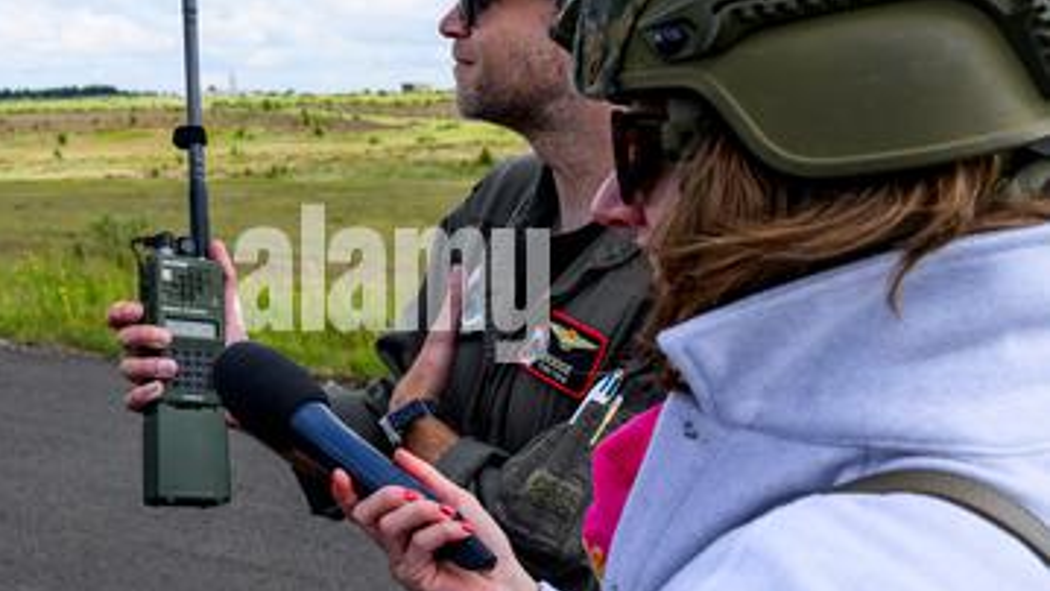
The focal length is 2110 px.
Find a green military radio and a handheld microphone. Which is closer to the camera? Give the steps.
Green military radio: pixel (188, 323), depth ≈ 214.7 cm
Handheld microphone: pixel (317, 431), depth ≈ 163.5 cm
Compare the depths: 163.5 < 214.7
Answer: handheld microphone
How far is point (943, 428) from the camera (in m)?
1.178
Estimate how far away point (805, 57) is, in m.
1.280
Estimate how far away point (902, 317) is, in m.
1.213
